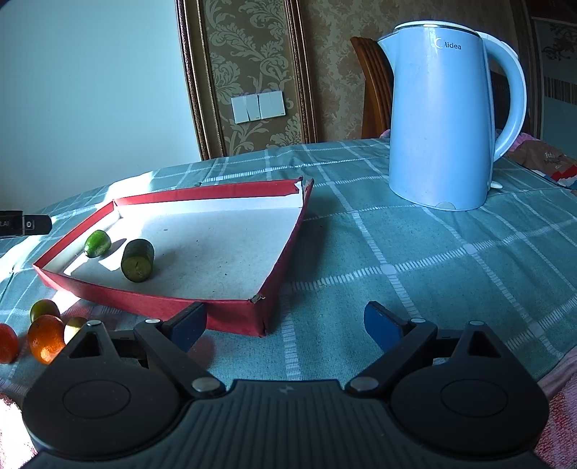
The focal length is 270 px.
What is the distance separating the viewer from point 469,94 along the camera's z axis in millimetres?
220

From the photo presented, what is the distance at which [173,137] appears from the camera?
0.810m

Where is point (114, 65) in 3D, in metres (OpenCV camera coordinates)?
(-0.569, -0.579, 0.617)

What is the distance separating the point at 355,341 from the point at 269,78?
0.872 m

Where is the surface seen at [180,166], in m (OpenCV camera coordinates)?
(-0.256, -0.179, 0.604)

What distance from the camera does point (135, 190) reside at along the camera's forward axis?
20.23 inches

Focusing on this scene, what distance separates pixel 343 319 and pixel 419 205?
207mm

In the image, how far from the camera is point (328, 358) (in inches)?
6.01

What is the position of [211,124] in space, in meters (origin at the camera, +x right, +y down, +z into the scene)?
(-0.237, -0.369, 0.782)

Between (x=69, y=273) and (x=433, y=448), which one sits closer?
(x=433, y=448)

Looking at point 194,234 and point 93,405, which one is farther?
point 194,234

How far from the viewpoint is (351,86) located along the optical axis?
3.082 feet

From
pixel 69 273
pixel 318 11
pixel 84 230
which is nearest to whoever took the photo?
pixel 69 273

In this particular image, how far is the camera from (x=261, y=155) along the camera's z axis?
583mm

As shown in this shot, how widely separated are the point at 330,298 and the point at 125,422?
0.564ft

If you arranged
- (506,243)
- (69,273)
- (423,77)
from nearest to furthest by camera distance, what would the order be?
(506,243)
(423,77)
(69,273)

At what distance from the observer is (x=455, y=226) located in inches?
9.99

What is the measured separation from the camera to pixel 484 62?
20.3 centimetres

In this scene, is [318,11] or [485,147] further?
[318,11]

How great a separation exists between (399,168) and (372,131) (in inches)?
29.59

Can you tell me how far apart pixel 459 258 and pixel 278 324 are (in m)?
0.171

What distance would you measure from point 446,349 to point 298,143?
93.0 centimetres

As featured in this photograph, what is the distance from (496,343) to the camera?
0.064 m
